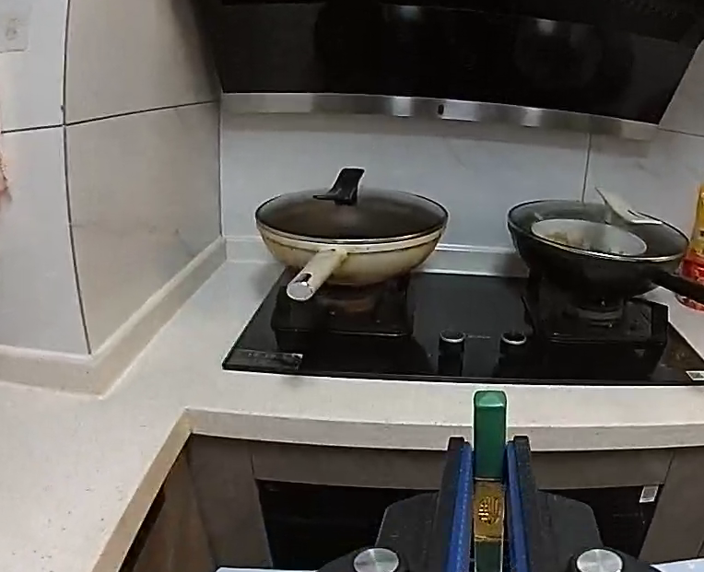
Which has the larger distance to the camera, the spot at column 331, row 498 or the spot at column 510, row 17? Tell me briefly.
Answer:
the spot at column 510, row 17
The spot at column 484, row 52 is less than 0.6 m from camera, true? Write 1 for yes and 0 for no.
Answer:
0
does the spot at column 520, row 293 sit closer to the lens than the spot at column 228, row 366 does
Write 1 for yes and 0 for no.
Answer:
0
Distance of the spot at column 143, row 313 from the lens (m)? Tell me briefly.
Answer:
It's about 0.86 m away.
What's the depth to the spot at column 357, row 407 (m)? Tell me briefly.
Answer:
0.72 m from the camera.
